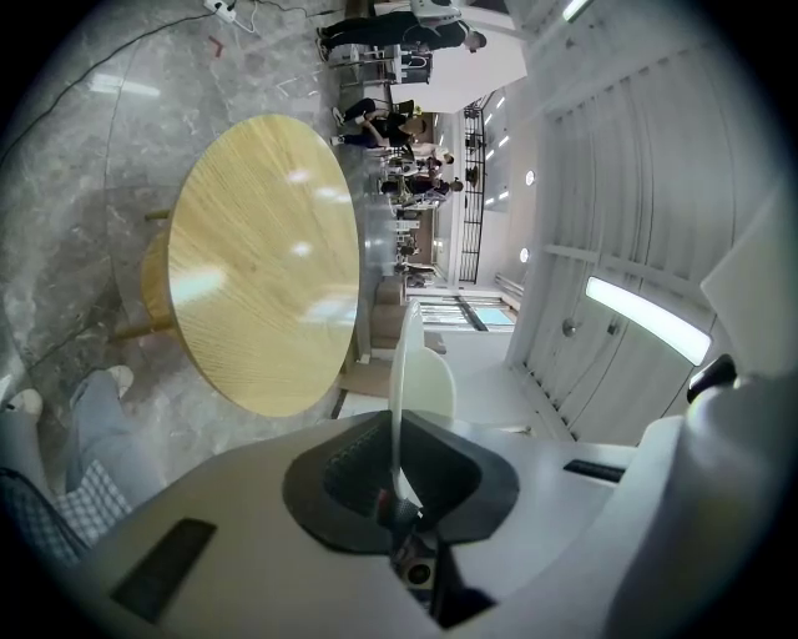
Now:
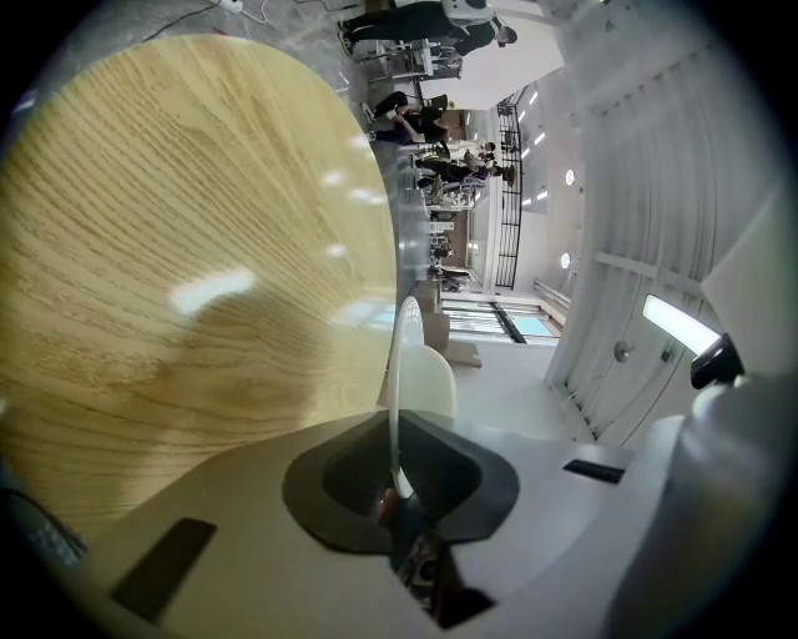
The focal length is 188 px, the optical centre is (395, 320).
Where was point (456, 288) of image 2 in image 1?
[422, 284]
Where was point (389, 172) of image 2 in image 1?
[356, 174]
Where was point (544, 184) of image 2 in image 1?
[506, 184]
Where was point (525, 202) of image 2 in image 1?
[487, 202]
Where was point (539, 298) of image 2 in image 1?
[500, 291]
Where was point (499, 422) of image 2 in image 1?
[465, 400]
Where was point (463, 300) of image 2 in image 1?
[428, 294]
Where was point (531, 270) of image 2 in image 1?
[493, 265]
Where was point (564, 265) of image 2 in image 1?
[523, 259]
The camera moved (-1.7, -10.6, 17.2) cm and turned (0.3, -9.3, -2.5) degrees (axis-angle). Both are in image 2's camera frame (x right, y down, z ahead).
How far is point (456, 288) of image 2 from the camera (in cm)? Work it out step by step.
In image 1: (422, 284)
Lens distortion: small
With the camera's turn undone = (422, 284) rotated by (-0.3, 9.3, 2.5) degrees = (456, 286)
Shift in y = 286 - 288 = -2 px, too small to triangulate
Depth by eye ~ 644.0 cm
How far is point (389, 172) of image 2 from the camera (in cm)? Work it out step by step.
In image 1: (356, 174)
Lens distortion: too large to triangulate
Depth by eye ~ 189.3 cm
